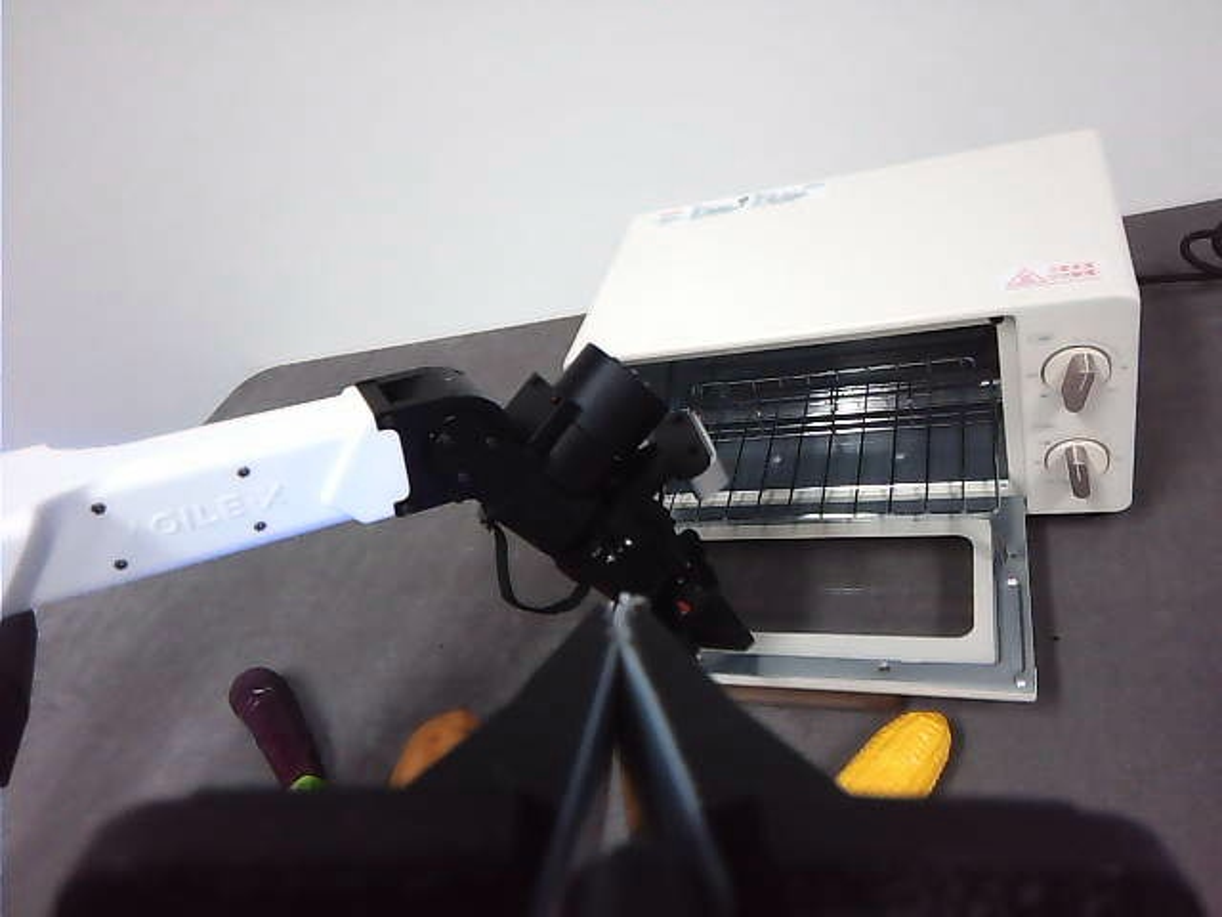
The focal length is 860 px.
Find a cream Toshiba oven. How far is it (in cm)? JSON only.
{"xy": [940, 409], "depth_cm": 67.8}
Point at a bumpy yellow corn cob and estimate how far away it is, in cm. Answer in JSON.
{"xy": [902, 763], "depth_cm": 48.4}
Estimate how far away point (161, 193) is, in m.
1.08
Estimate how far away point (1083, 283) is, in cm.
49.2
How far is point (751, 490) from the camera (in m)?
0.68
